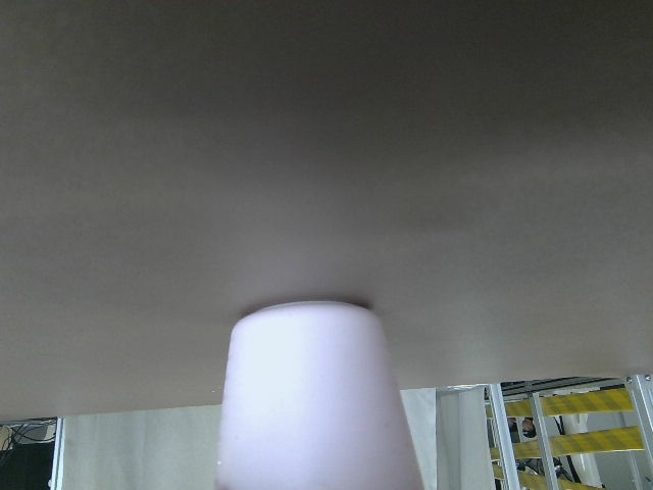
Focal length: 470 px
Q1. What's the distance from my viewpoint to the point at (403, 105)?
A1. 6.6 cm.

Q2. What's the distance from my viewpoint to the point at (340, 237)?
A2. 11.2 cm.

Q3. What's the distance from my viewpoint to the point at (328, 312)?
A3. 15.3 cm.

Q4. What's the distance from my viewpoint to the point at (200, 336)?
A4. 21.2 cm.

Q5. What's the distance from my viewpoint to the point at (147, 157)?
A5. 7.4 cm.

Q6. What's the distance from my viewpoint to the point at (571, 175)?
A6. 9.1 cm.

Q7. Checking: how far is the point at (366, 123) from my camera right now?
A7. 7.0 cm.

